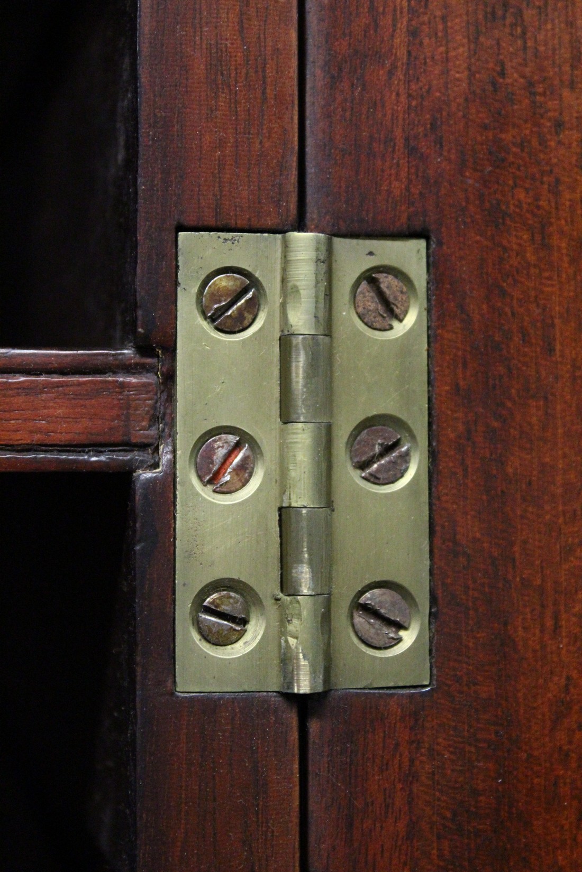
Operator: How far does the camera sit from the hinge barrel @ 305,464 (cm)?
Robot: 21.6 cm
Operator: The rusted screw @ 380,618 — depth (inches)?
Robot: 8.7 in
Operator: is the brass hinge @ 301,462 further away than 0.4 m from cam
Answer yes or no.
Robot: no
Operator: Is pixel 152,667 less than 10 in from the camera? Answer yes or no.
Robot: yes
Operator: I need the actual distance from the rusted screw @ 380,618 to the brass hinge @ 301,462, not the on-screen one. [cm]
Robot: 2.5 cm
